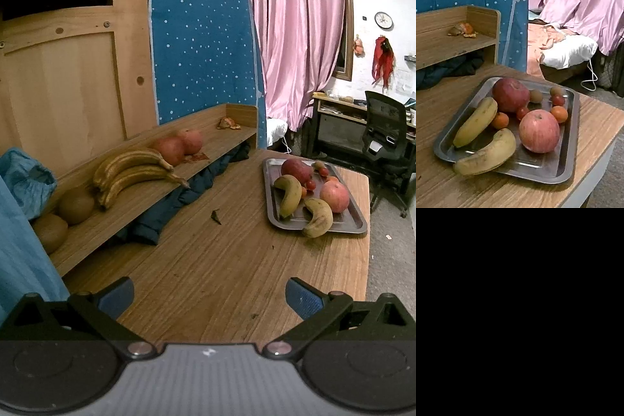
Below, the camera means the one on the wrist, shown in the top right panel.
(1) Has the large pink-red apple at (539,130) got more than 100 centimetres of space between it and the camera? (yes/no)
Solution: no
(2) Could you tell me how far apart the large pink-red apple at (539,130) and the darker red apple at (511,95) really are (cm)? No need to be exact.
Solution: 11
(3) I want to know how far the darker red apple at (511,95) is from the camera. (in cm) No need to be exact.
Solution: 53
